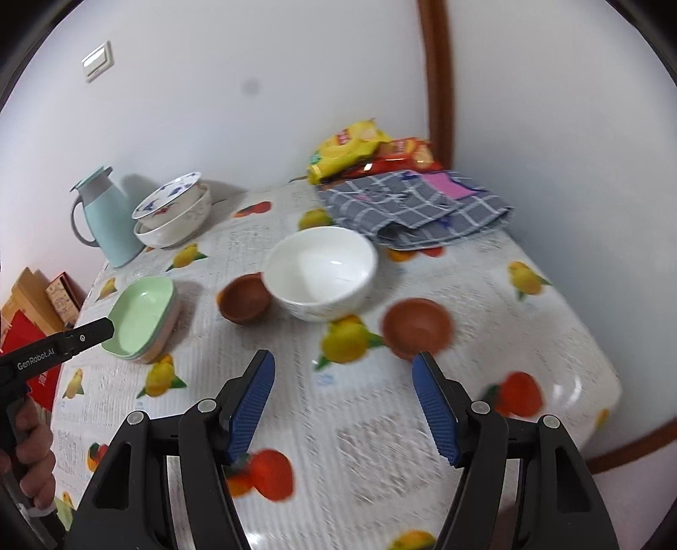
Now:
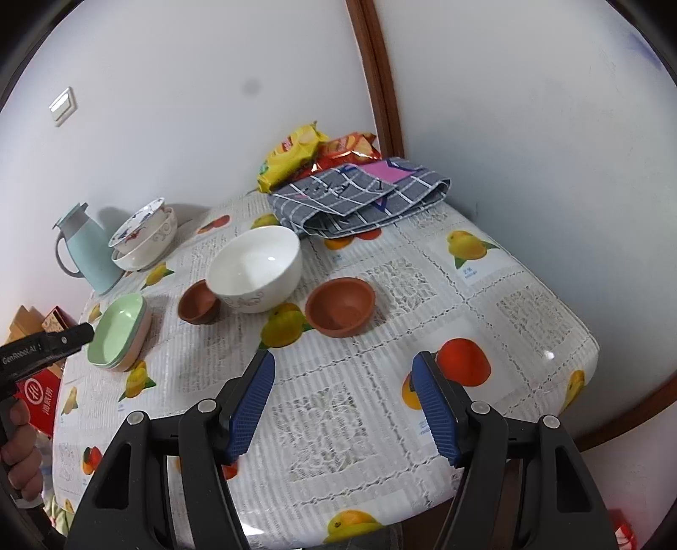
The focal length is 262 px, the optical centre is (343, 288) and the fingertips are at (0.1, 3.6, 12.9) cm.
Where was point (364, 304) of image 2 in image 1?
[437, 329]
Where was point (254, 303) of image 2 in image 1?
[324, 314]
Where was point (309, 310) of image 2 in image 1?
[383, 328]
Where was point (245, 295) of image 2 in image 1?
[317, 306]
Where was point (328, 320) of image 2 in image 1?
[401, 341]
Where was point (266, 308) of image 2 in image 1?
[330, 318]
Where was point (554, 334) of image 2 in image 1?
[591, 374]
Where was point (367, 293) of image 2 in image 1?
[441, 317]
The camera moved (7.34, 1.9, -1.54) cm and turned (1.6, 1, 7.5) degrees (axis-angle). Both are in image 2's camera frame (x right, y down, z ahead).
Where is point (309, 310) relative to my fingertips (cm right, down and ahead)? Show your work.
In image 1: (383, 328)
Lens distortion: small
Corrected for the turn = (383, 328) rotated by (-1.6, -1, -7.5) degrees = (384, 330)
Disparity in x = 384 - 309 = 75 px
Pixels from centre = 384 - 343 = 41 px
Depth = (focal length × move right - pixels from centre × move ahead) / disparity = (262 × 7.34 - 41 × (-1.54)) / 75 = (1923.08 - (-63.14)) / 75 = 1986.22 / 75 = 26.5 cm
Right of the camera = (x - centre x) × depth / focal length = (309 - 343) × 26.5 / 262 = -3.4 cm
Down from the camera = (y - centre y) × depth / focal length = (310 - 288) × 26.5 / 262 = 2.2 cm
Offset = (right, down, depth) - fingertips = (-3.4, 2.2, 26.5) - (0.1, 3.6, 12.9) = (-3.5, -1.4, 13.6) cm
Between the fingers? no
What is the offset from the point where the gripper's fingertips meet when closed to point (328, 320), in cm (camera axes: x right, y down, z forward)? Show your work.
In image 1: (401, 341)
Lens distortion: small
Corrected for the turn = (401, 341) rotated by (-1.6, -1, -7.5) degrees = (403, 341)
Disparity in x = 403 - 328 = 75 px
Pixels from centre = 403 - 343 = 60 px
Depth = (focal length × move right - pixels from centre × move ahead) / disparity = (262 × 7.34 - 60 × (-1.54)) / 75 = (1923.08 - (-92.4)) / 75 = 2015.48 / 75 = 26.9 cm
Right of the camera = (x - centre x) × depth / focal length = (328 - 343) × 26.9 / 262 = -1.5 cm
Down from the camera = (y - centre y) × depth / focal length = (320 - 288) × 26.9 / 262 = 3.3 cm
Offset = (right, down, depth) - fingertips = (-1.5, 3.3, 26.9) - (0.1, 3.6, 12.9) = (-1.6, -0.3, 14.0) cm
Between the fingers? no
